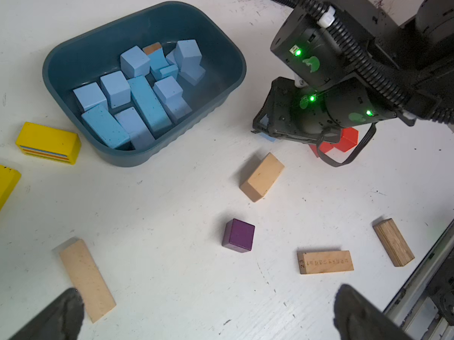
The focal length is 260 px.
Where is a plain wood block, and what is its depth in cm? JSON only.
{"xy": [79, 264], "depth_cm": 26.4}
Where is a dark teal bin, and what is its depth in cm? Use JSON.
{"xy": [84, 58], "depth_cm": 33.5}
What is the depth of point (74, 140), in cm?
30.1
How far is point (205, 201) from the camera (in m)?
0.341
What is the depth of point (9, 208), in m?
0.279
